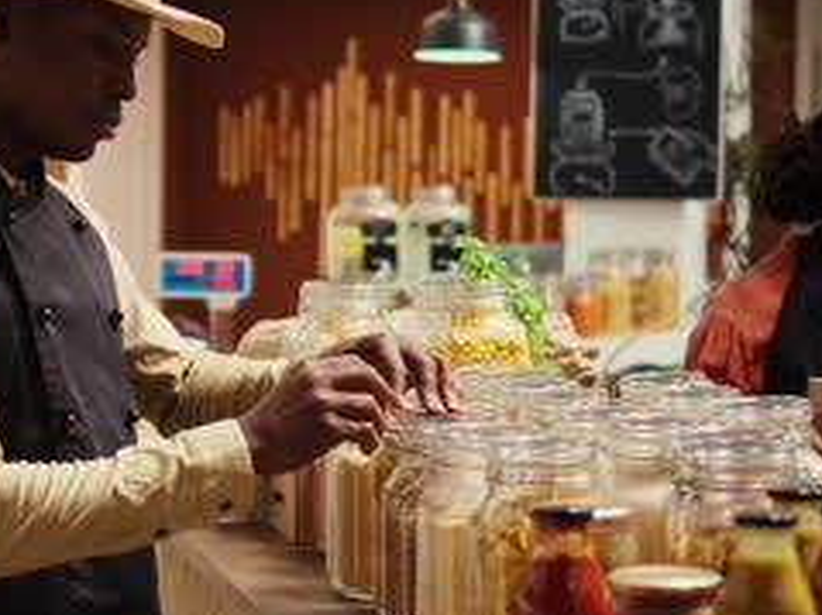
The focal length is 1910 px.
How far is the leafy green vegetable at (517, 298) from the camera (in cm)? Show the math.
Edge pixels: (462, 240), (549, 344)
Actual size ≈ 19.4 cm
Size in the image = √((549 − 462)² + (344 − 240)²) = 136 px
Depth = focal length × actual size ÷ size in the image = 1910 × 19.4 ÷ 136 = 272.5 cm
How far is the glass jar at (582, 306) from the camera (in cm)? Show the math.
Edge pixels: (573, 276), (596, 337)
Actual size ≈ 20.8 cm
Size in the image = √((596 − 573)² + (337 − 276)²) = 65 px
Depth = focal length × actual size ÷ size in the image = 1910 × 20.8 ÷ 65 = 611.2 cm
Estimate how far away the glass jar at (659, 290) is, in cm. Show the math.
Edge pixels: (656, 248), (656, 331)
Actual size ≈ 29.5 cm
Size in the image = 331 − 248 = 83 px
Depth = focal length × actual size ÷ size in the image = 1910 × 29.5 ÷ 83 = 678.9 cm
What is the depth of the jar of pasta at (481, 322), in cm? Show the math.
Edge pixels: (416, 331), (527, 331)
Actual size ≈ 14.4 cm
Size in the image = 527 − 416 = 111 px
Depth = focal length × actual size ÷ size in the image = 1910 × 14.4 ÷ 111 = 247.8 cm
